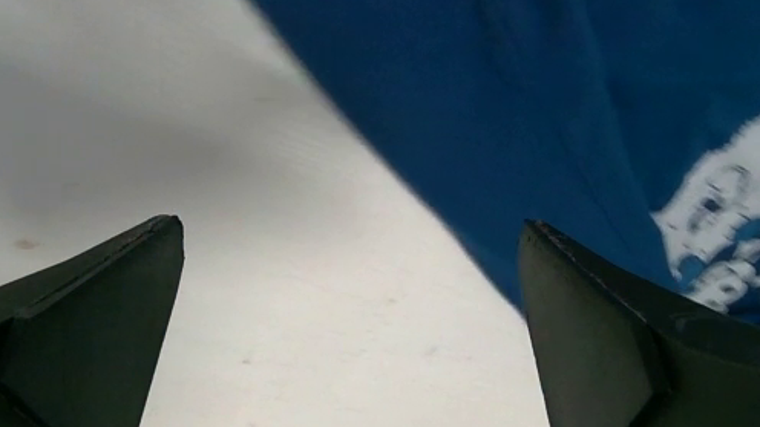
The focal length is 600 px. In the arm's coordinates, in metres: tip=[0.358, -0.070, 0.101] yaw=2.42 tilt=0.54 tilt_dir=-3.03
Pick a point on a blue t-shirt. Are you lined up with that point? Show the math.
Blue t-shirt: at (633, 58)
Spot straight below the gripper: (267, 104)
Gap right in the picture ≈ 0.155 m
Gap up in the picture ≈ 0.002 m
Picture right, in the arm's axes = (cos(yaw), sin(yaw)) = (cos(2.42), sin(2.42)) = (-0.751, 0.661)
Picture up, in the arm's axes = (-sin(yaw), cos(yaw)) = (-0.661, -0.751)
Move = gap right × picture right + gap up × picture up = 0.155 × (-0.751, 0.661) + 0.002 × (-0.661, -0.751) = (-0.118, 0.101) m
Target = tip + move = (0.358, -0.070) + (-0.118, 0.101) = (0.240, 0.031) m
Length of the move = √((-0.118)² + 0.101²) = 0.155 m
Lined up (within 0.02 m)? 0.155 ≥ 0.02, so no
